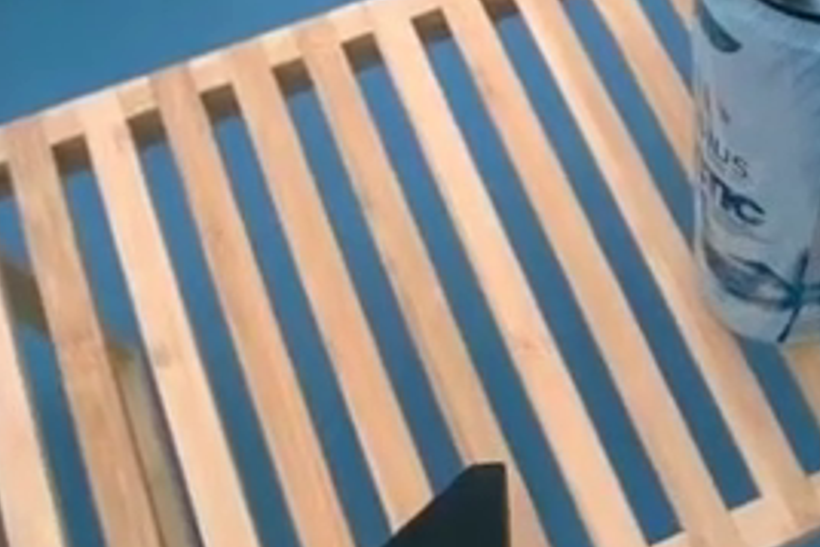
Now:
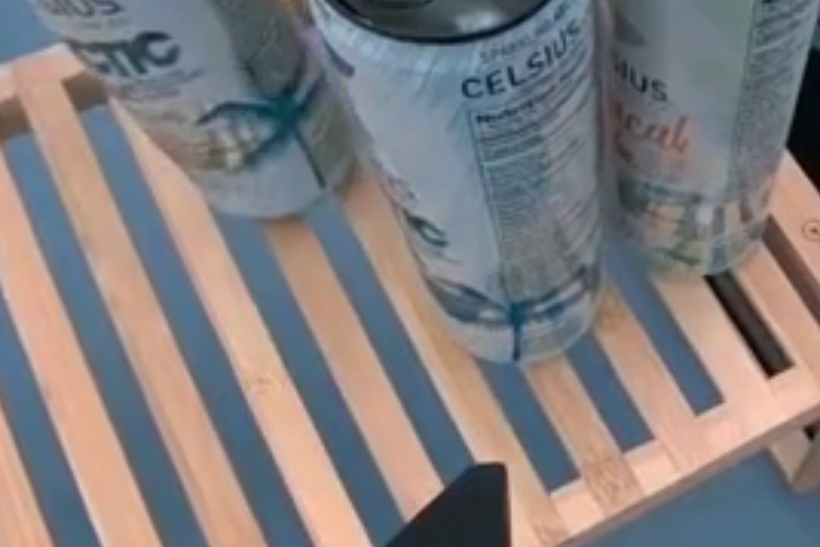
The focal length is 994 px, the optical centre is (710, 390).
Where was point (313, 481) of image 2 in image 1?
[581, 447]
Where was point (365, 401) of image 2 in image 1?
[631, 372]
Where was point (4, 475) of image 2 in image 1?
[293, 421]
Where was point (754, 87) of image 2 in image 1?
out of view
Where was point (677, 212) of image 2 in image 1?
out of view
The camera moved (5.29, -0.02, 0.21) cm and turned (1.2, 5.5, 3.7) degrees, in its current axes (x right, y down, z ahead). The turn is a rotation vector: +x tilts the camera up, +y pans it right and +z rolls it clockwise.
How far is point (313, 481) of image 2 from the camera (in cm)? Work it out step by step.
Same point in image 1: (581, 447)
Lens distortion: small
With the camera's turn undone = (581, 447) rotated by (-1.2, -5.5, -3.7) degrees = (487, 481)
Parallax in x = 487 - 313 = 174 px
Pixels from centre = 487 - 710 = -223 px
Depth = (focal length × move right - pixels from centre × move ahead) / parallax = (994 × 5.29 - (-223) × 0.21) / 174 = (5258.26 - (-46.83)) / 174 = 5305.09 / 174 = 30.5 cm
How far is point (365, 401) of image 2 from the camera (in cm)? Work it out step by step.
Same point in image 1: (631, 372)
Lens distortion: small
With the camera's turn undone = (631, 372) rotated by (-1.2, -5.5, -3.7) degrees = (534, 401)
Parallax in x = 534 - 365 = 169 px
Pixels from centre = 534 - 710 = -176 px
Depth = (focal length × move right - pixels from centre × move ahead) / parallax = (994 × 5.29 - (-176) × 0.21) / 169 = (5258.26 - (-36.96)) / 169 = 5295.22 / 169 = 31.3 cm
